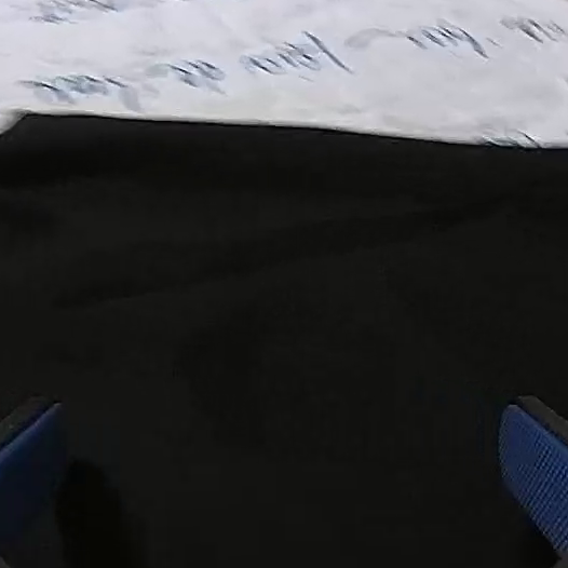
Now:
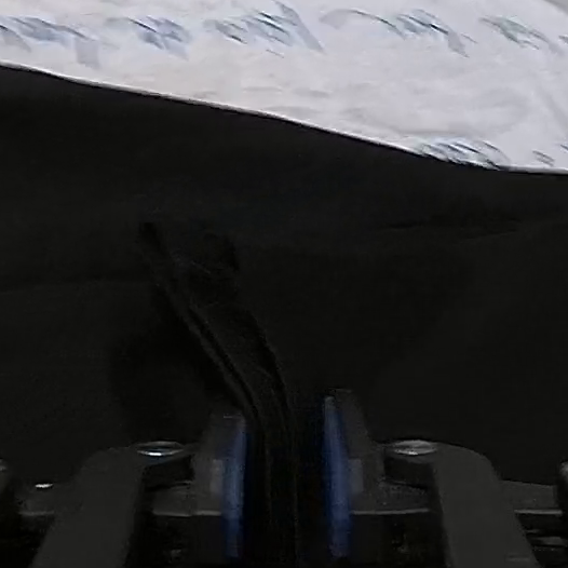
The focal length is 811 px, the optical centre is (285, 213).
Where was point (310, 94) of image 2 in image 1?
[343, 109]
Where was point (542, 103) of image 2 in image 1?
out of view
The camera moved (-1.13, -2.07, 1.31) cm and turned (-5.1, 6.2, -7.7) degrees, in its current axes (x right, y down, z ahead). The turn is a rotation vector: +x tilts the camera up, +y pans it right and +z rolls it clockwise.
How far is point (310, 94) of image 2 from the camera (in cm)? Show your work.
Same point in image 1: (343, 109)
Lens distortion: small
Corrected for the turn = (343, 109) rotated by (5.1, -6.2, 7.7) degrees = (274, 38)
Shift in y = 38 − 94 = -56 px
Pixels from centre = 38 − 213 = -175 px
Depth = (focal length × move down − pixels from centre × move ahead) / shift = (811 × (-2.07) − (-175) × 1.31) / (-56) = (-1678.77 − (-229.25)) / (-56) = -1449.52 / (-56) = 25.9 cm
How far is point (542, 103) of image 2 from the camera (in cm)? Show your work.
Same point in image 1: out of view, so can't triangulate
Estimated depth ≈ 29.3 cm
